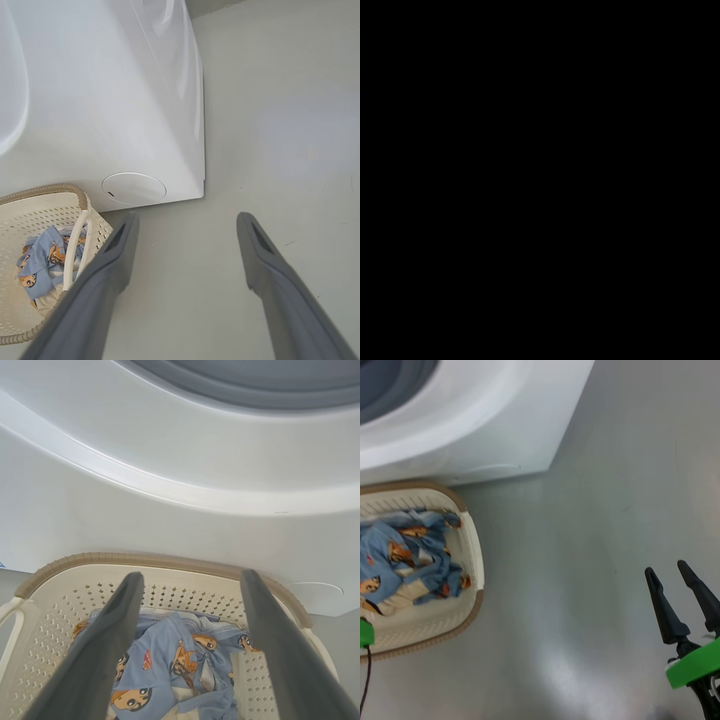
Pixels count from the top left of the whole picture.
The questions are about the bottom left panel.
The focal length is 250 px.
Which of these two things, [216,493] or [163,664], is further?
[163,664]

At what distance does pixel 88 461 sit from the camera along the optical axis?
18.0 cm

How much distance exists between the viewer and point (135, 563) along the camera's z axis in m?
0.269

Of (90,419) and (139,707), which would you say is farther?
(139,707)

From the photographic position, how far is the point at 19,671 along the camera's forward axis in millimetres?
231

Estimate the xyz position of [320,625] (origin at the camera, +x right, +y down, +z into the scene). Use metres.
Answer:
(0.243, 0.150, 0.410)

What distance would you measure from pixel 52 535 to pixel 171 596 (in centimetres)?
15.4

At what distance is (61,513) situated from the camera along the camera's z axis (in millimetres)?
227

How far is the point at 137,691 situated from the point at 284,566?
21.0 cm

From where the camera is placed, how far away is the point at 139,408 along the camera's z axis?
0.508ft

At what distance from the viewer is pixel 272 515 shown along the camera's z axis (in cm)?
20.0

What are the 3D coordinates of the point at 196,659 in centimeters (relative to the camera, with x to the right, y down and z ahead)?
(1.9, 14.4, 29.7)

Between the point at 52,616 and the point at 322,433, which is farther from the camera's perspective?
the point at 52,616

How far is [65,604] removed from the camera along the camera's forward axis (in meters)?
0.285

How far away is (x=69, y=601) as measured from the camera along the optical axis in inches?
11.32

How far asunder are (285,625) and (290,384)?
0.132 meters

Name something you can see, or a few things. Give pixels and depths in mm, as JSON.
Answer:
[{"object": "clothes", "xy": [173, 660], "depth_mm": 286}]

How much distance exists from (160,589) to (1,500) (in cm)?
18.5
